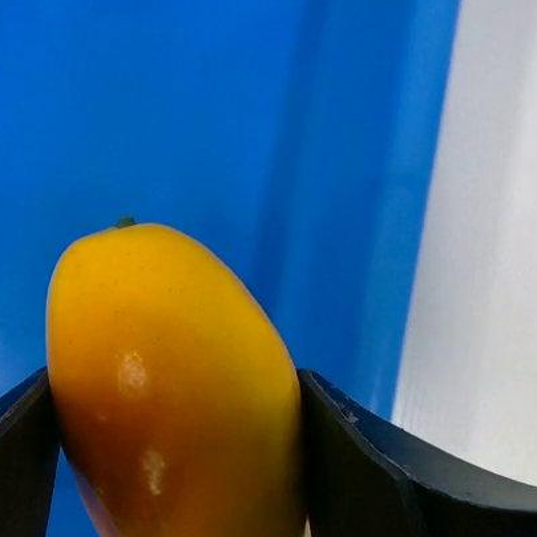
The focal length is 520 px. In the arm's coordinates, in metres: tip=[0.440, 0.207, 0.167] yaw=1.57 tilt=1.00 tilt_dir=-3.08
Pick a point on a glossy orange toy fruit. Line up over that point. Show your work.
Glossy orange toy fruit: at (174, 378)
Spot straight below the gripper: (181, 379)
Error right in the image ≈ 0.003 m
Error up in the image ≈ 0.001 m
Image right, in the arm's axes = (cos(yaw), sin(yaw)) = (cos(1.57), sin(1.57)) = (0.001, 1.000)
Image up, in the arm's axes = (-sin(yaw), cos(yaw)) = (-1.000, 0.001)
Move = error right × image right + error up × image up = 0.003 × (0.001, 1.000) + 0.001 × (-1.000, 0.001) = (-0.001, 0.003) m
Goal = tip + move = (0.440, 0.207) + (-0.001, 0.003) = (0.439, 0.210) m
Length of the move = √((-0.001)² + 0.003²) = 0.003 m
Lined up before moving (within 0.02 m)? 0.003 < 0.02, so yes
